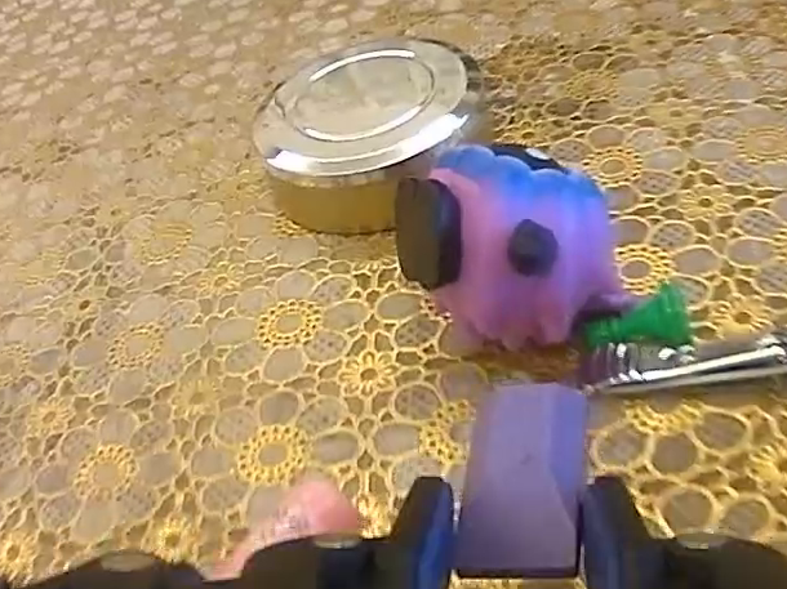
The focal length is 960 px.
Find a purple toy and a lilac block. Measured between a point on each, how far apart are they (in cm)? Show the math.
Purple toy: pixel (503, 235), depth ≈ 21.2 cm
Lilac block: pixel (525, 473), depth ≈ 14.6 cm
Offset across the image ≈ 4.0 cm
Depth offset = 21.2 - 14.6 = 6.6 cm
Straight-line distance = sqrt(offset across the image^2 + depth offset^2) = sqrt(4.0^2 + 6.6^2) = 7.7 cm
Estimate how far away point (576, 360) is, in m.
0.241
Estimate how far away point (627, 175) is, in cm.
29.2
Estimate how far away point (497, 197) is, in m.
0.214
